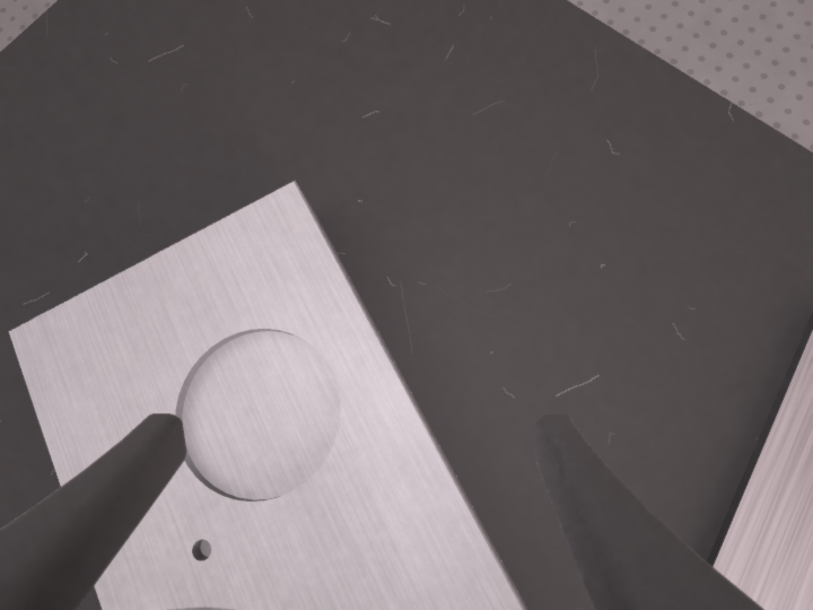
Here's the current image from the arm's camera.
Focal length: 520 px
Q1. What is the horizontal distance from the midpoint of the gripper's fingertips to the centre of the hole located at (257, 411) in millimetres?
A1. 30

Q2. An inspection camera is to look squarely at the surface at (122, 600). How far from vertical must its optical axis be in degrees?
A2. 0

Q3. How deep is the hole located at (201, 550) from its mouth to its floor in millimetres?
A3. 4

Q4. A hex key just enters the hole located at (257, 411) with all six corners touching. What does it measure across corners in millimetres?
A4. 41

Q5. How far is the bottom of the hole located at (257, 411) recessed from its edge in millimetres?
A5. 4

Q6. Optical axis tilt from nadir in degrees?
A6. 14

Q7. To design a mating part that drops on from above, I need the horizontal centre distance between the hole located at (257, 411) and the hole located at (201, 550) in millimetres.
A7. 33

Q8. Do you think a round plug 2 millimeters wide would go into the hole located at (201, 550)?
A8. Yep

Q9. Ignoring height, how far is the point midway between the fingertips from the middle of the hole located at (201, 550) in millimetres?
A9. 48

